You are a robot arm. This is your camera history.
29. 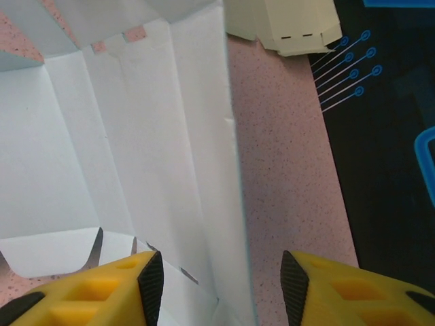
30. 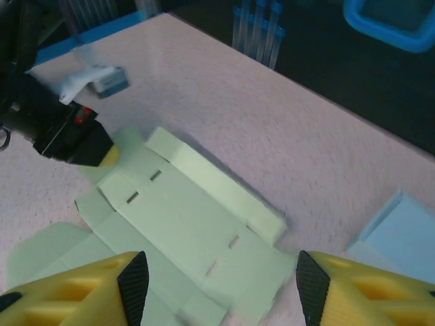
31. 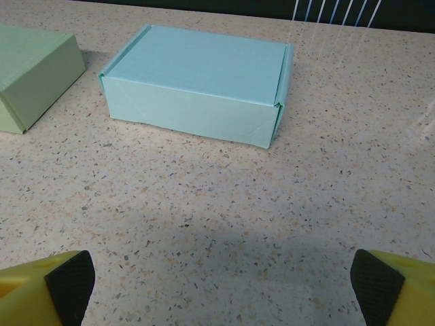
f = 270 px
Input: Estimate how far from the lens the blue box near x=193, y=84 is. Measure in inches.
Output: 8.4 in
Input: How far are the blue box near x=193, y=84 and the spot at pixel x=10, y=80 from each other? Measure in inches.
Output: 5.9 in
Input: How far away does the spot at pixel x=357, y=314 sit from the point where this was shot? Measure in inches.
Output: 6.0 in
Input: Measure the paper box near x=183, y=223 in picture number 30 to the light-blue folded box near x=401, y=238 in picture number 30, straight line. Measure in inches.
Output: 10.9 in
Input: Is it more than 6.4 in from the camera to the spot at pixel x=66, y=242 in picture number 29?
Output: yep
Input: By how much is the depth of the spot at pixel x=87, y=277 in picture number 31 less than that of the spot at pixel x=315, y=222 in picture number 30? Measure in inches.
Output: 11.3 in
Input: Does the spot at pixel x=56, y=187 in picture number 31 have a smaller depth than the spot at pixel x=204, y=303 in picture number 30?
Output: yep
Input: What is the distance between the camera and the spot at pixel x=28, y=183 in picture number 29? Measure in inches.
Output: 8.9 in
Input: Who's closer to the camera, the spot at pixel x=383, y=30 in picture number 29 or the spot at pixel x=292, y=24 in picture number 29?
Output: the spot at pixel x=383, y=30 in picture number 29
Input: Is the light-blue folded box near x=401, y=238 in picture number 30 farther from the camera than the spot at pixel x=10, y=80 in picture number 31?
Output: yep
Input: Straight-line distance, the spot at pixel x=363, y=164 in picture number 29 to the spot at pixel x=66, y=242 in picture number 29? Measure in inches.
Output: 18.8 in
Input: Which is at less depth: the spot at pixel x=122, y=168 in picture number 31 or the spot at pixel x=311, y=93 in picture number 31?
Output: the spot at pixel x=122, y=168 in picture number 31
